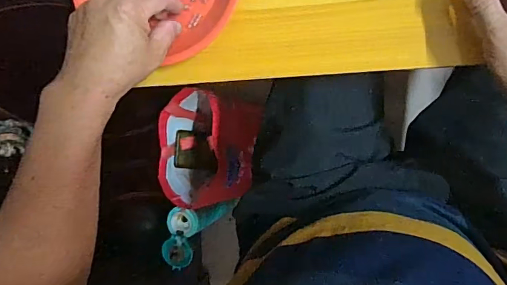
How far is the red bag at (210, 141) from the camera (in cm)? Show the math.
Endpoints: (195, 87), (195, 210)
True span ≈ 24.4 cm
Apparent span = 210 − 87 = 123 px
Focal length ≈ 410 px
Distance from the camera = focal length × true span / apparent span = 410 × 24.4 / 123 = 81.3 cm
